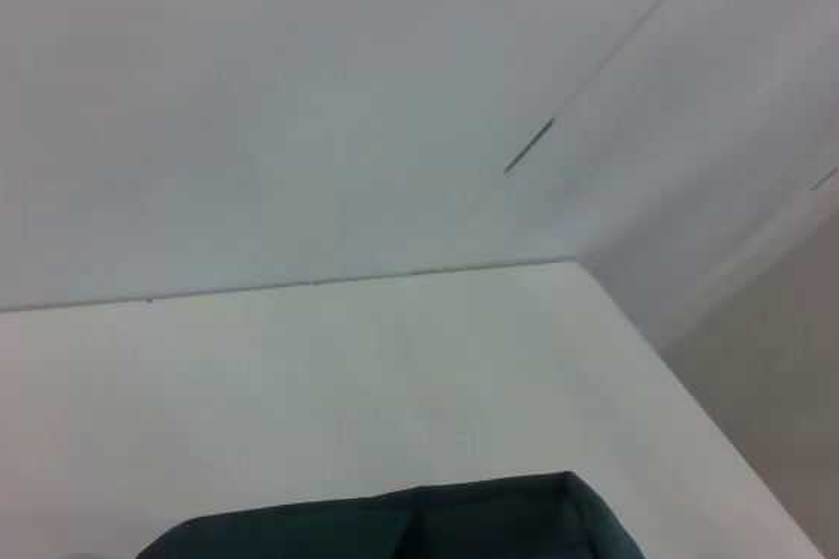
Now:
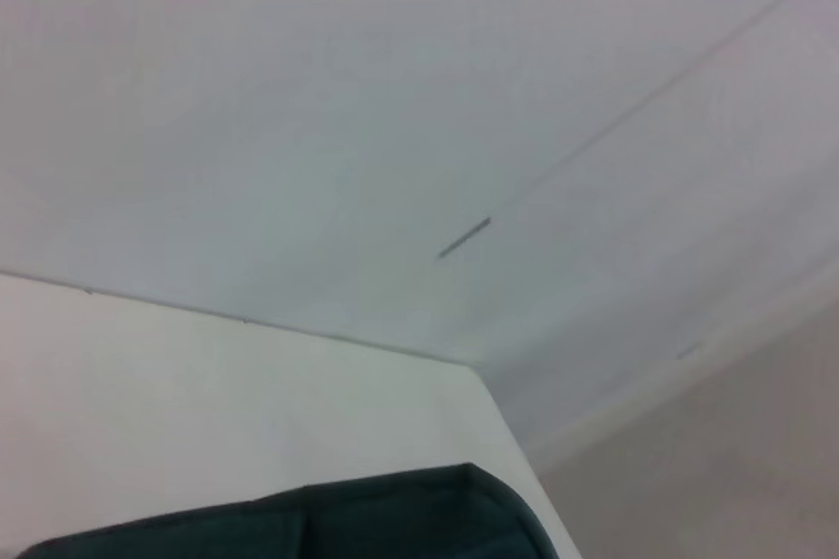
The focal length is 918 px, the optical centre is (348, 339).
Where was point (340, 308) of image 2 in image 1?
[412, 246]
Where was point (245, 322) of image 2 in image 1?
[316, 284]
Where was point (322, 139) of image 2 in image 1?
[338, 101]
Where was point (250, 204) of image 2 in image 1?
[283, 181]
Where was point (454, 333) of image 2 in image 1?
[543, 235]
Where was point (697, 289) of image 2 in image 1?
[813, 122]
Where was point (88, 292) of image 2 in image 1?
[148, 300]
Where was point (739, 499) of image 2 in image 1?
out of view
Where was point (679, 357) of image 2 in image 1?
[810, 191]
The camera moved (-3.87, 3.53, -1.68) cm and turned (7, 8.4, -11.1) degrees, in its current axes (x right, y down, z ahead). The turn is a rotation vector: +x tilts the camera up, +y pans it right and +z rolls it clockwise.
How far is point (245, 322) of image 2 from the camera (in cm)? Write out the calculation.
Same point in image 1: (316, 284)
Lens distortion: small
Corrected for the turn = (316, 284) rotated by (-7, -8.4, 11.1) degrees = (181, 377)
Shift in x = 181 - 245 = -64 px
Pixels from centre = 181 - 348 = -167 px
Depth = (focal length * move right - pixels from centre * move ahead) / shift = (918 * (-3.87) - (-167) * (-1.68)) / (-64) = (-3552.66 - 280.56) / (-64) = -3833.22 / (-64) = 59.9 cm
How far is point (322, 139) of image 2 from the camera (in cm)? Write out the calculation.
Same point in image 1: (338, 101)
Lens distortion: small
Corrected for the turn = (338, 101) rotated by (-7, -8.4, 11.1) degrees = (240, 205)
Shift in x = 240 - 322 = -82 px
Pixels from centre = 240 - 348 = -108 px
Depth = (focal length * move right - pixels from centre * move ahead) / shift = (918 * (-3.87) - (-108) * (-1.68)) / (-82) = (-3552.66 - 181.44) / (-82) = -3734.1 / (-82) = 45.5 cm
